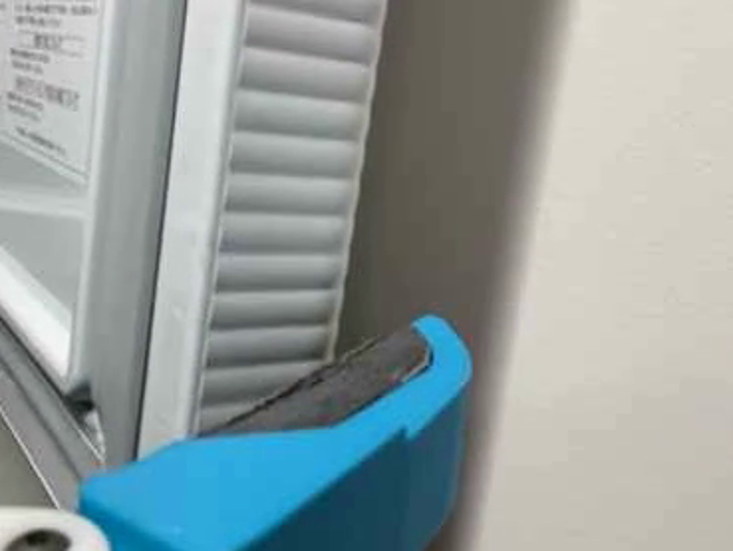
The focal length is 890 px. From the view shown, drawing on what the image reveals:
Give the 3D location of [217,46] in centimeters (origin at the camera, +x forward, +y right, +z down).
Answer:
(13.9, -2.4, -3.6)

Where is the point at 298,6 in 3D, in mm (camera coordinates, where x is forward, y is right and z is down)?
(142, -11, -43)

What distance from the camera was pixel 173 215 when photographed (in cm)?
15.1

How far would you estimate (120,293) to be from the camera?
162 millimetres

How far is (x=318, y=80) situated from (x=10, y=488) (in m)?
0.362

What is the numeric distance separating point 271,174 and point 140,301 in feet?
0.116

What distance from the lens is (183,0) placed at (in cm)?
14.8

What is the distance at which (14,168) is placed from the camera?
0.257 metres

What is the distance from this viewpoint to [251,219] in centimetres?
14.7

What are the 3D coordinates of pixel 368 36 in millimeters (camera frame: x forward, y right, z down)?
(152, 0, -41)

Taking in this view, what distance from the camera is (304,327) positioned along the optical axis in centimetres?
15.9

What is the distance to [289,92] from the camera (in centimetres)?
14.5

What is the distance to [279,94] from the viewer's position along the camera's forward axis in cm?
14.4

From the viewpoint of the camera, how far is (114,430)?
0.167 meters

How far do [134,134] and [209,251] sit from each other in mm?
29
